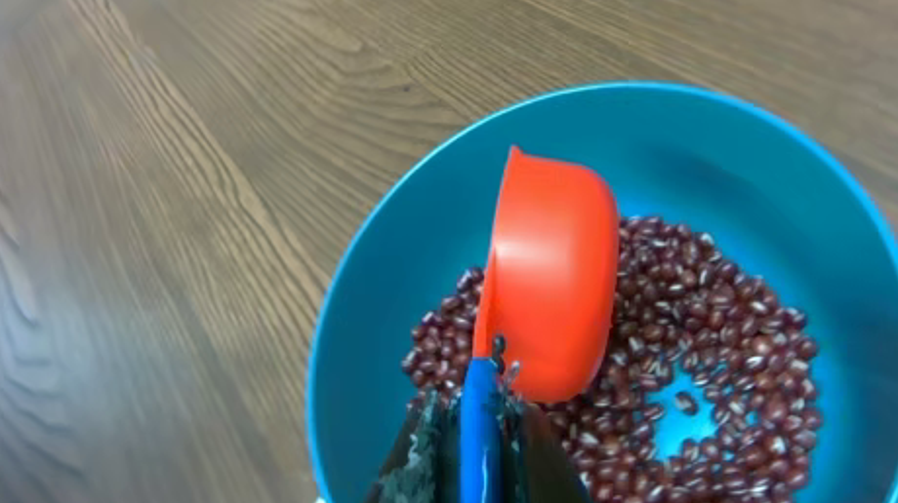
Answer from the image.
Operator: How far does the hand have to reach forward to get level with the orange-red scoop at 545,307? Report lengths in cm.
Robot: 4.4 cm
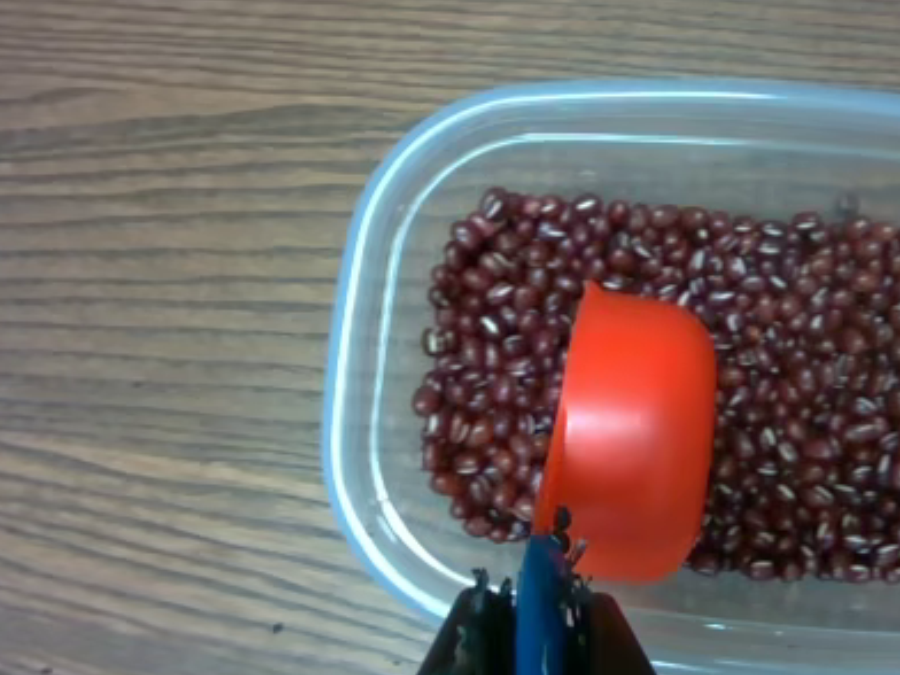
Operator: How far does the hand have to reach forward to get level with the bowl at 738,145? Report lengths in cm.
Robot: 9.0 cm
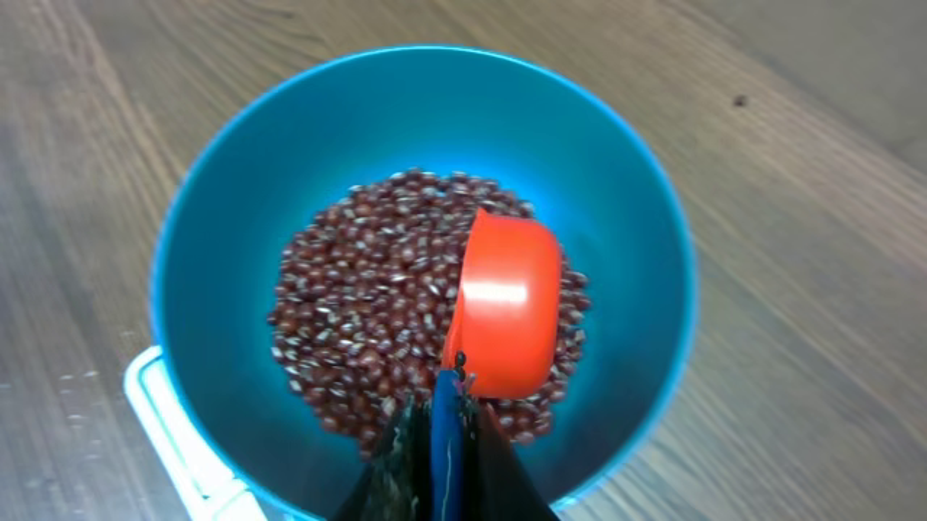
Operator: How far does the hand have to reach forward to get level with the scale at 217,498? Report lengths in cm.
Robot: 6.1 cm
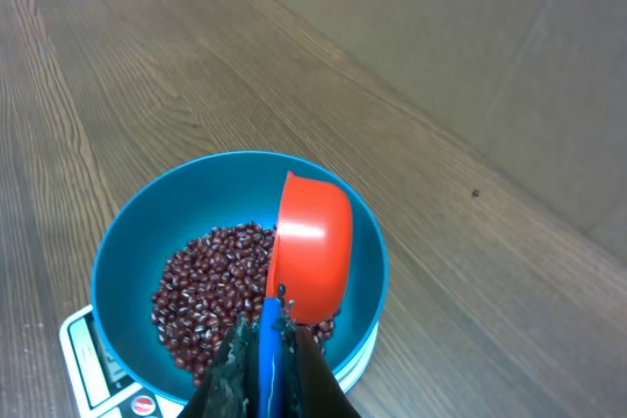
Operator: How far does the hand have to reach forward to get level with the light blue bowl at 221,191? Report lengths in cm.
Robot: 19.2 cm
